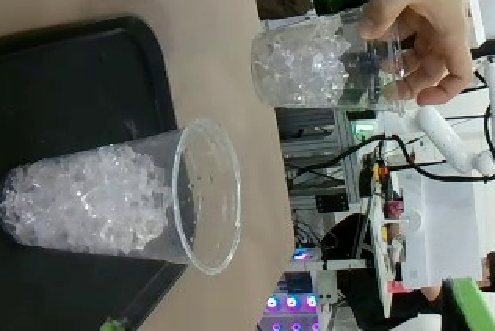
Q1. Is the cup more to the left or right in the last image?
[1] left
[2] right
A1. [1]

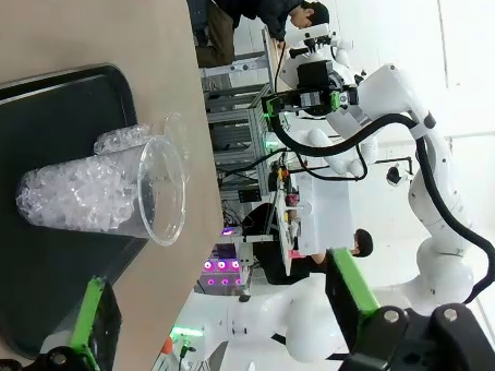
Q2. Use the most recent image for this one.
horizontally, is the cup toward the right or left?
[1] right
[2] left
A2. [2]

